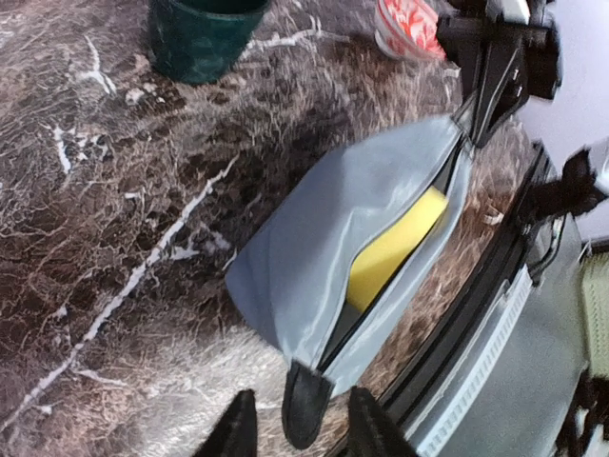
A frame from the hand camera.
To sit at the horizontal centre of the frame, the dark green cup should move right.
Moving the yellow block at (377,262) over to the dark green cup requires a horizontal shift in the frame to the left.
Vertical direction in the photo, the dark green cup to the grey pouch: down.
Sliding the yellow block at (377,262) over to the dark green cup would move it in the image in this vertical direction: up.
